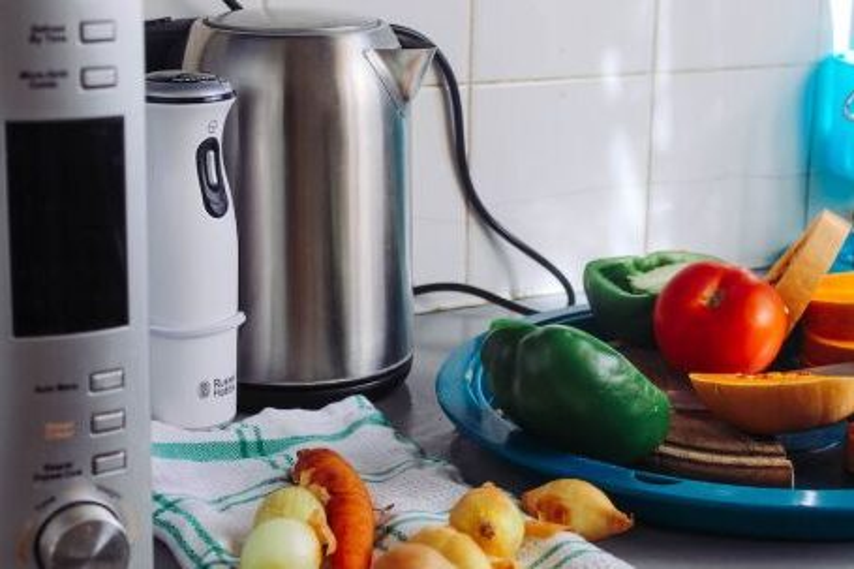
Prompt: Give me the range from the camera to the yellow onion @ (577, 509). [feet]
Response: 4.3 ft.

Prompt: At what distance from the camera does the red tomato appear? [feet]
Response: 4.9 ft.

Prompt: How long would a straight line from the red tomato @ (719, 320) to the stainless steel electric kettle @ (316, 198) be? [feet]
Response: 0.8 ft.

Prompt: how far is it the yellow onion @ (577, 509) to the kettle lid @ (291, 21)
[feet]
Response: 1.1 ft.

Prompt: What's the range from the camera to the stainless steel electric kettle? [feet]
Response: 4.7 ft.

Prompt: Pixel (532, 139) and the kettle lid @ (291, 21): which of them is farther from the lens?
Response: Pixel (532, 139).

Prompt: How much distance separates the camera from the green bell pepper @ (573, 391)? [feet]
Response: 4.4 ft.

